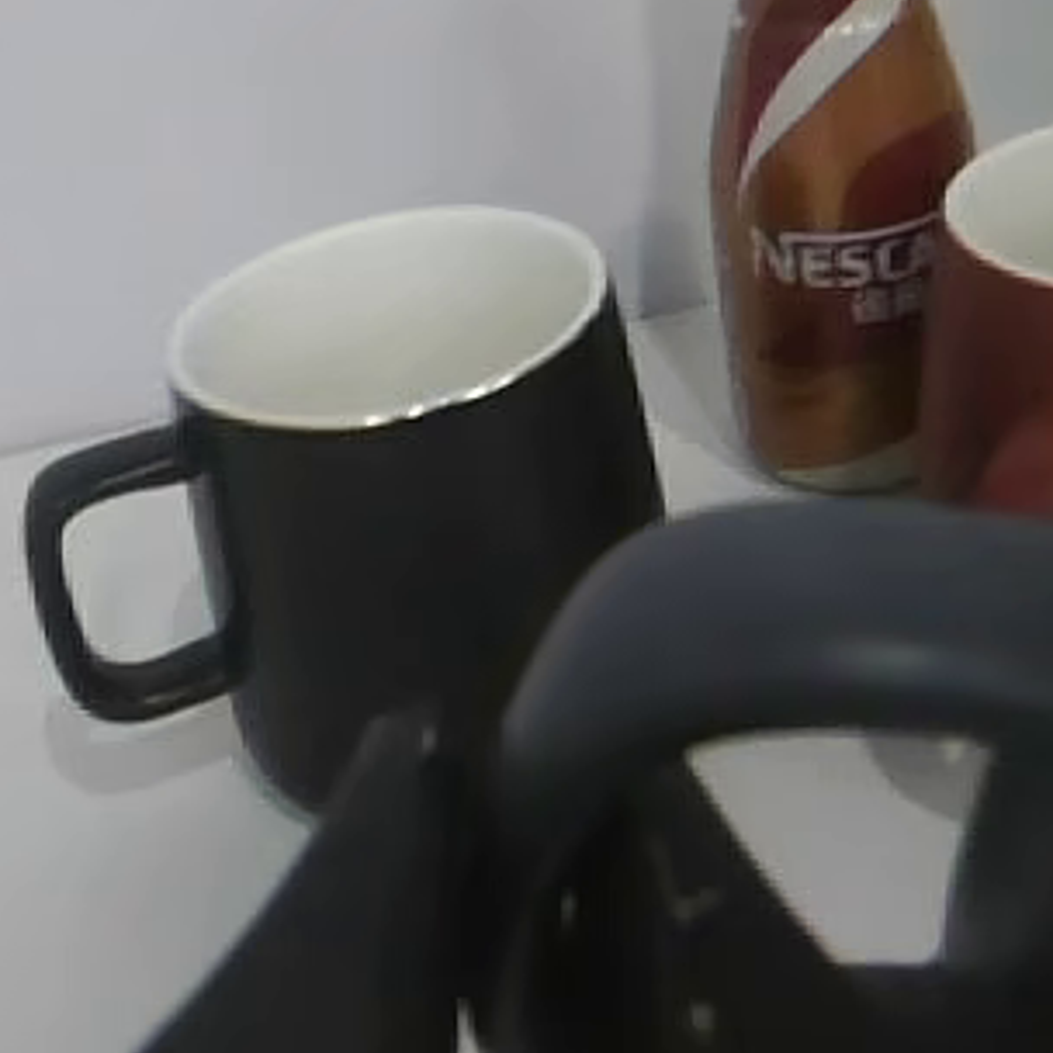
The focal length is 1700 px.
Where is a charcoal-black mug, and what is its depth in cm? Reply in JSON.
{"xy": [403, 441], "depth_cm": 26.8}
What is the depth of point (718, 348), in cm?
44.6
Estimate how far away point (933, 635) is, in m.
0.085
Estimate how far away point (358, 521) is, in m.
0.274
